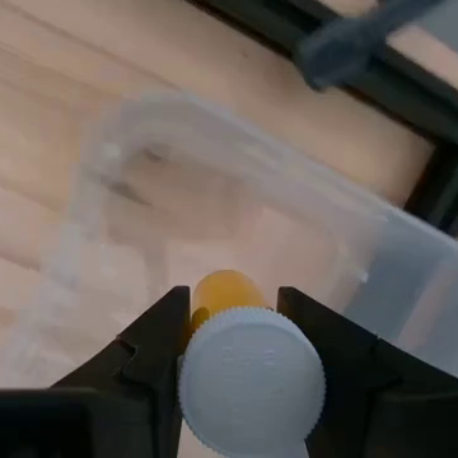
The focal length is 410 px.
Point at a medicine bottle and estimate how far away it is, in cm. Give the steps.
Pixel: (249, 369)
Edges: (180, 363), (322, 363)
Apparent size = 322 - 180 = 142 px
Real size ≈ 2.5 cm
Depth = focal length × real size / apparent size = 410 × 2.5 / 142 = 7.2 cm
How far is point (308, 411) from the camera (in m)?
0.070
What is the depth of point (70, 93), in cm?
17.5
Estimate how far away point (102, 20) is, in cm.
17.0
